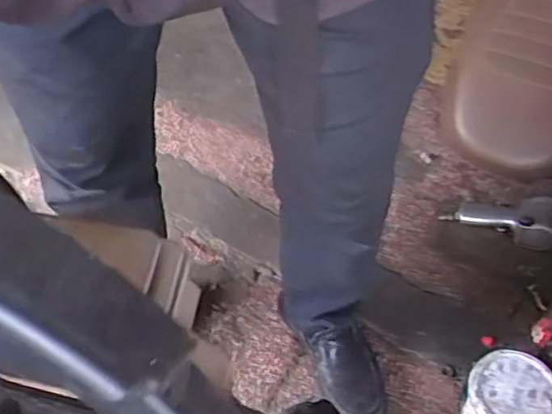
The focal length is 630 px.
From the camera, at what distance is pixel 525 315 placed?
0.969m

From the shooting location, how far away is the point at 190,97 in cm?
137.5

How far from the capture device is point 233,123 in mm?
1331

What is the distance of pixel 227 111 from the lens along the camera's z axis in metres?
1.355

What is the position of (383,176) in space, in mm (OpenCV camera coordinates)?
(111, -31, 649)

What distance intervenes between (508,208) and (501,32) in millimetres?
337

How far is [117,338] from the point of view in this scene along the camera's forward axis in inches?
3.85

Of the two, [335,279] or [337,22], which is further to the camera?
[335,279]

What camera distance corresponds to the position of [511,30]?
3.924 feet

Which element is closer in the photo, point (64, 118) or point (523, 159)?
point (64, 118)

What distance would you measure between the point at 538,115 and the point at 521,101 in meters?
0.049

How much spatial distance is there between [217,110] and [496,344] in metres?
0.749

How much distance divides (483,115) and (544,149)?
0.148m

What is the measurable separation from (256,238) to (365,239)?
0.445 m

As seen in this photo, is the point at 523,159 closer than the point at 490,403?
No

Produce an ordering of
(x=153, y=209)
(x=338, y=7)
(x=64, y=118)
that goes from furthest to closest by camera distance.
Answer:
(x=153, y=209) → (x=64, y=118) → (x=338, y=7)

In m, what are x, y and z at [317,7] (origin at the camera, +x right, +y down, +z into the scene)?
(0.033, -0.158, 0.499)

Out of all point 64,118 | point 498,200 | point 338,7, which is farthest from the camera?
point 498,200

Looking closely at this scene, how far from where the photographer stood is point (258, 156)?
49.08 inches

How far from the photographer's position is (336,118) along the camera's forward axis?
55.4cm

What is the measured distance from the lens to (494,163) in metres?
1.211

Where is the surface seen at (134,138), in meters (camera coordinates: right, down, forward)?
(-0.150, -0.073, 0.666)

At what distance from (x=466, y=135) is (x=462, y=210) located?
0.175 m
